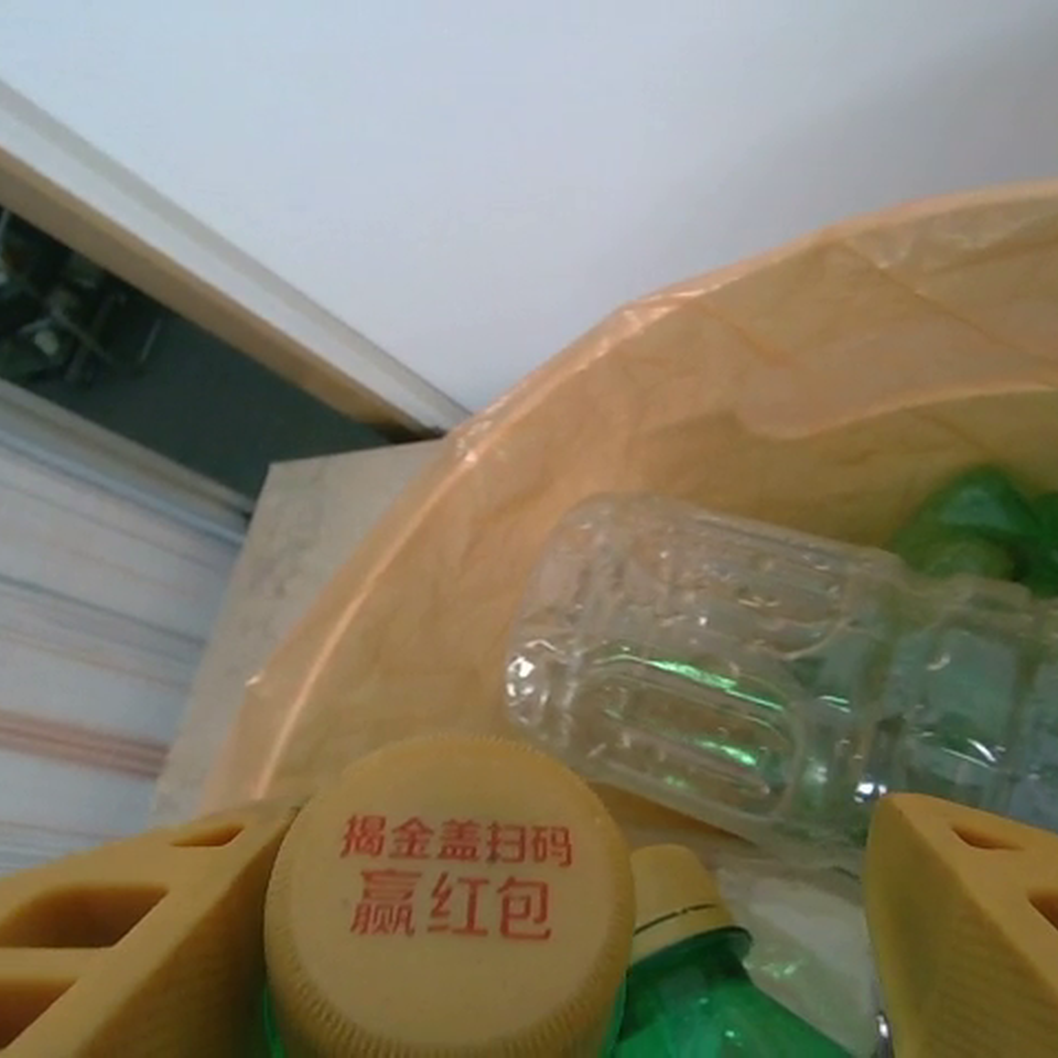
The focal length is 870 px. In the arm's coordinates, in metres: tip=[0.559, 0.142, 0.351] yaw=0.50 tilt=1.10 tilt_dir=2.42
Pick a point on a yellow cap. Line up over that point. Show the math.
Yellow cap: pixel (448, 913)
Going straight down, the gripper lands at: (598, 836)
Error right in the image: about 0.002 m
Error up in the image: about -0.010 m
Image right, in the arm's axes = (cos(yaw), sin(yaw)) = (cos(0.50), sin(0.50)) = (0.878, 0.479)
Image up, in the arm's axes = (-sin(yaw), cos(yaw)) = (-0.479, 0.878)
Move = error right * image right + error up * image up = 0.002 * (0.878, 0.479) + (-0.010) * (-0.479, 0.878) = (0.007, -0.008) m
New position = tip + move = (0.559, 0.142) + (0.007, -0.008) = (0.566, 0.134) m
Distance to move = sqrt(0.007^2 + (-0.008)^2) = 0.011 m
Lined up before the move (within 0.02 m)? 0.011 < 0.02, so yes
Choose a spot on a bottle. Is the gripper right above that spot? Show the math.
Bottle: pixel (757, 677)
Going straight down, the gripper lands at: (598, 836)
Error right in the image: about -0.003 m
Error up in the image: about 0.035 m
Image right, in the arm's axes = (cos(yaw), sin(yaw)) = (cos(0.50), sin(0.50)) = (0.878, 0.479)
Image up, in the arm's axes = (-sin(yaw), cos(yaw)) = (-0.479, 0.878)
Move = error right * image right + error up * image up = -0.003 * (0.878, 0.479) + 0.035 * (-0.479, 0.878) = (-0.019, 0.029) m
New position = tip + move = (0.559, 0.142) + (-0.019, 0.029) = (0.540, 0.171) m
Distance to move = sqrt((-0.019)^2 + 0.029^2) = 0.035 m
Lined up (within 0.02 m)? 0.035 >= 0.02, so no
